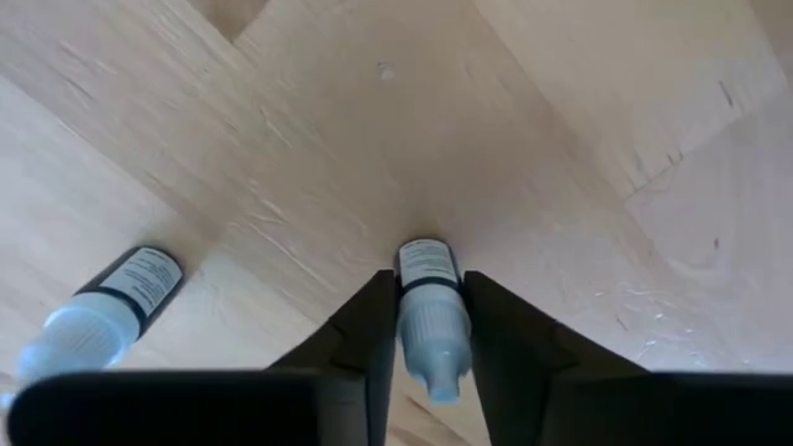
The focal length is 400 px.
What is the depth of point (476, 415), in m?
0.148
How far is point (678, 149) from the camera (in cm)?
10.6
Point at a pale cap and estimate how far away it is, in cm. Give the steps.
Position in the image: (431, 325)
Endpoints: (434, 284), (434, 403)
Size in pixels = 403 - 284 = 119 px
True size ≈ 2.5 cm
Distance from the camera = focal length · true size / size in pixels = 400 · 2.5 / 119 = 8.4 cm
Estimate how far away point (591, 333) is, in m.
0.132
